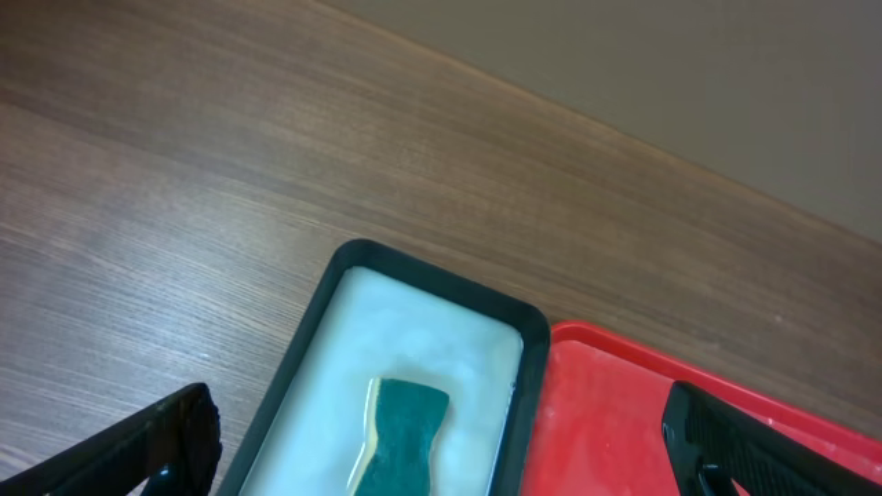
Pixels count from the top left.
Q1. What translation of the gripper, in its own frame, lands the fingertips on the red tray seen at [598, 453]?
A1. 13.0 cm right, 24.3 cm down, 18.6 cm forward

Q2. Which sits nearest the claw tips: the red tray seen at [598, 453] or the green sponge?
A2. green sponge

